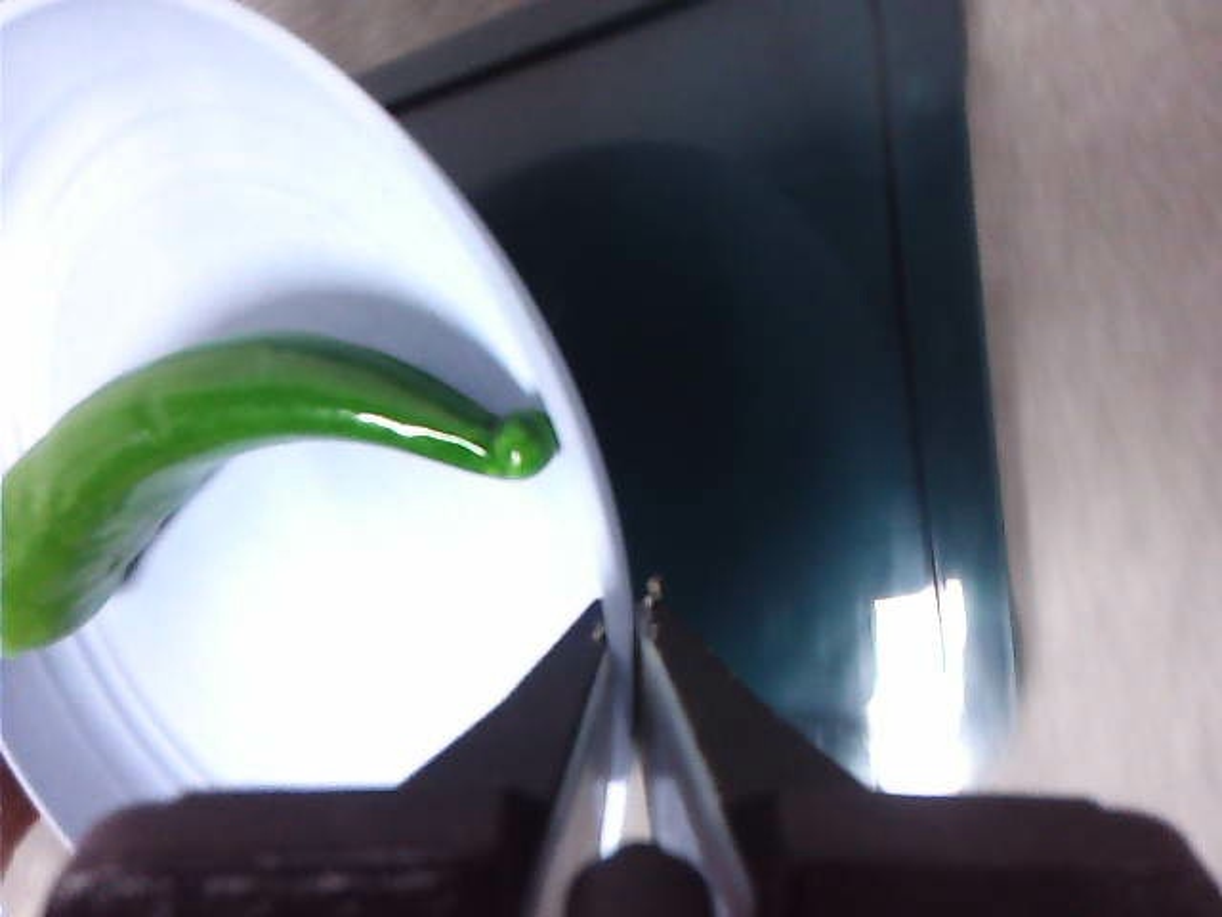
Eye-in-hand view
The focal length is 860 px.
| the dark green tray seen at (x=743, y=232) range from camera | 18 cm |
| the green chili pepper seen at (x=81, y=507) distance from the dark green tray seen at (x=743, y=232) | 14 cm |
